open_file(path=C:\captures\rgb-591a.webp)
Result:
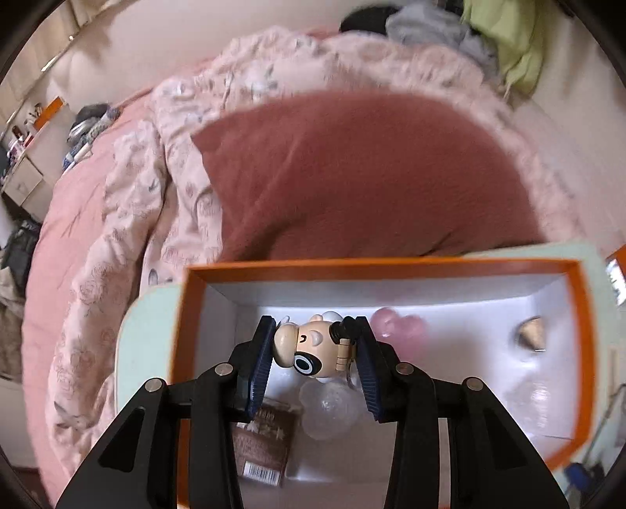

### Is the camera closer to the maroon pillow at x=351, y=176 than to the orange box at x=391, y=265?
No.

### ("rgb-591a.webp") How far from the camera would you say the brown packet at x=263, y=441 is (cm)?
About 10.8 cm.

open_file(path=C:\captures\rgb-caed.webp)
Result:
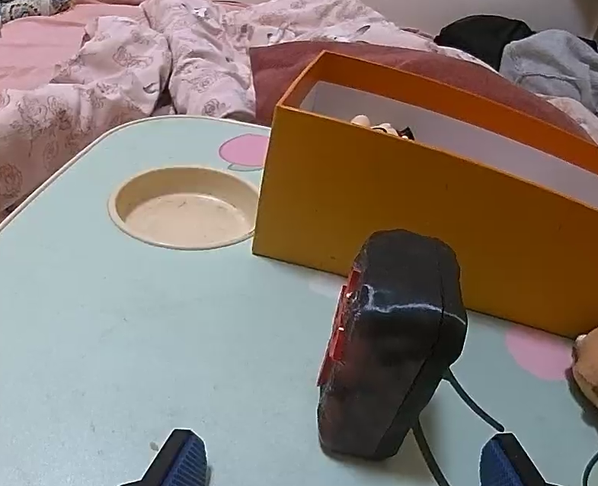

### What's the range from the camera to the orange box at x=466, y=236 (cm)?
About 17.6 cm.

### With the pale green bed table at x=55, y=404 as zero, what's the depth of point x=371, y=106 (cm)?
About 15.5 cm.

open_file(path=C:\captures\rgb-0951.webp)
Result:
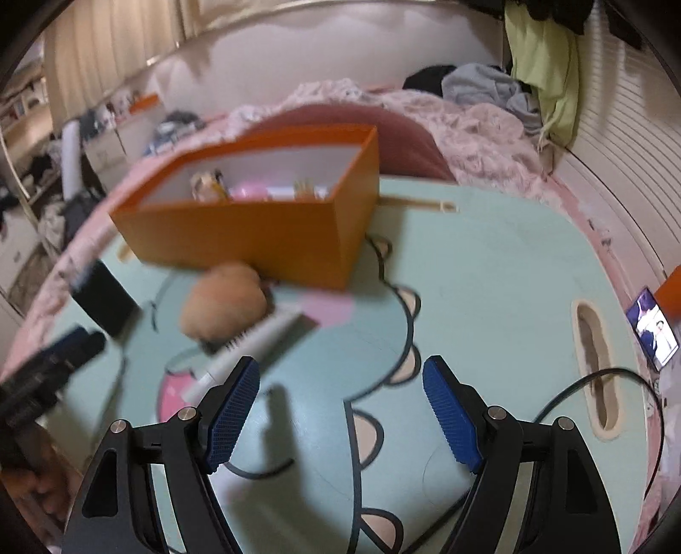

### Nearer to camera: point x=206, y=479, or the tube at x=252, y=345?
Point x=206, y=479.

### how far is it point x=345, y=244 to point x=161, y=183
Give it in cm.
About 24.3 cm.

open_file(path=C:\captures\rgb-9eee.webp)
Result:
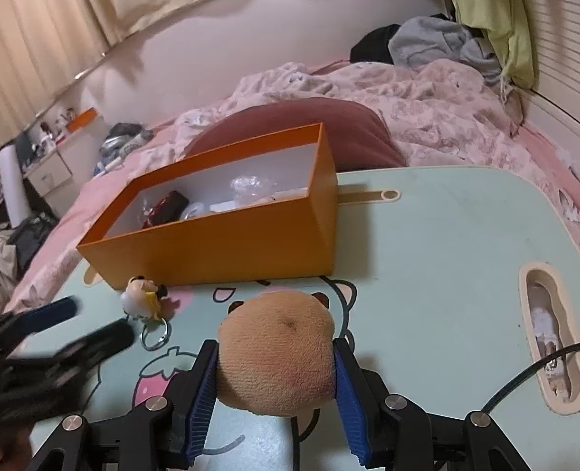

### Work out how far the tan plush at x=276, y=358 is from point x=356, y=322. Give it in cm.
About 8.7 cm.

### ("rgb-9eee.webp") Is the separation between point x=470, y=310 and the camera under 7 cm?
No.

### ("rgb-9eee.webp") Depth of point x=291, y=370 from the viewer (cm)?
About 9.3 cm.

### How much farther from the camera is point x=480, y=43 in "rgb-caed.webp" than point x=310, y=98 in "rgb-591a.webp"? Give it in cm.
90.6 cm.

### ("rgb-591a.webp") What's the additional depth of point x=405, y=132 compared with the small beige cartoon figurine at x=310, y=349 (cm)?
About 4.7 cm.

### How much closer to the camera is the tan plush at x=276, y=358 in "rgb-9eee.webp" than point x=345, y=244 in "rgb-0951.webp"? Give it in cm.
5.0 cm.

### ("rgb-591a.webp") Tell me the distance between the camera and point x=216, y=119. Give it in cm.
About 23.6 cm.

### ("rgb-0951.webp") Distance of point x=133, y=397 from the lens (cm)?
About 12.4 cm.

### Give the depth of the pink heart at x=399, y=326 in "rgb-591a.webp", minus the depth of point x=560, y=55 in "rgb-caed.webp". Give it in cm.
-83.4 cm.

